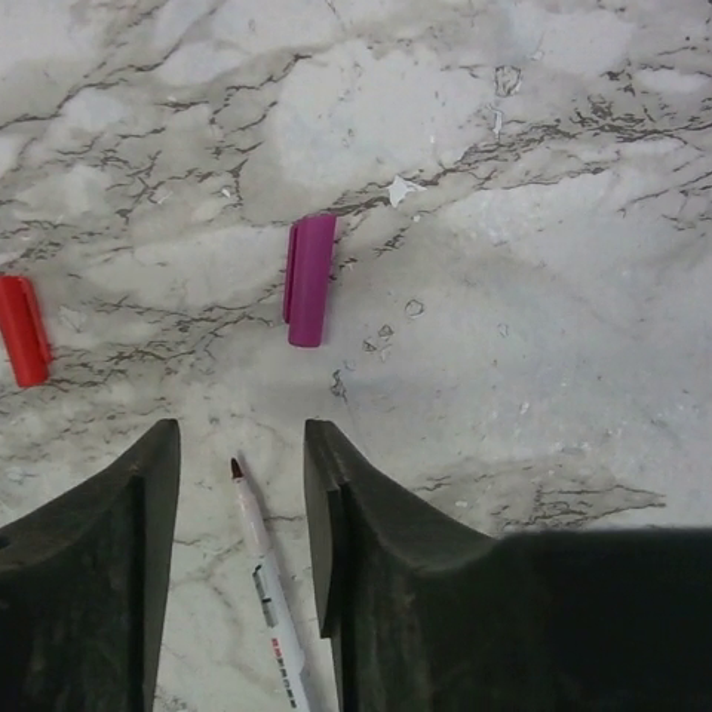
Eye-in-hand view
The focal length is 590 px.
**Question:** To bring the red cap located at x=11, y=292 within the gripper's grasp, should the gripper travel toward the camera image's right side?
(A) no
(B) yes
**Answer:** A

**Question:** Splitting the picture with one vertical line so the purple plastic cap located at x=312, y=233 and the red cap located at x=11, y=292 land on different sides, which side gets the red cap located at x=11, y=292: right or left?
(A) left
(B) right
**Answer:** A

